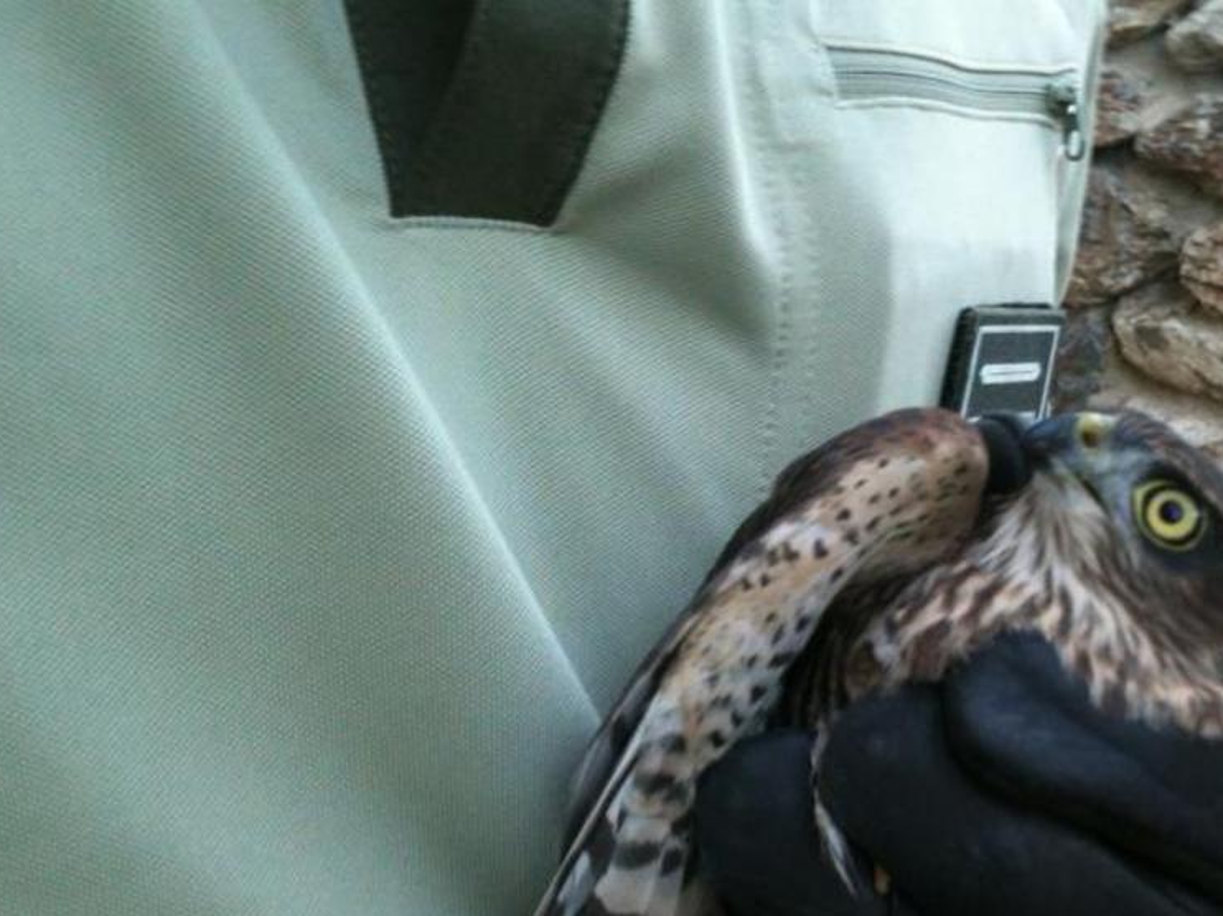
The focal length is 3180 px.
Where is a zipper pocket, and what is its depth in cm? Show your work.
Location: (961, 88)
Edges: (828, 60), (1082, 109)
Apparent span = √((1082 − 828)² + (109 − 60)²) = 259 px
Physical span ≈ 5.5 cm
Depth = focal length × physical span ÷ apparent span = 3180 × 5.5 ÷ 259 = 67.5 cm
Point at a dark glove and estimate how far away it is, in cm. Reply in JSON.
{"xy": [1040, 913], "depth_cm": 59.1}
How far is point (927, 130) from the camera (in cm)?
66.7
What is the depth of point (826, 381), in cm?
65.0
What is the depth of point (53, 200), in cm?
54.4
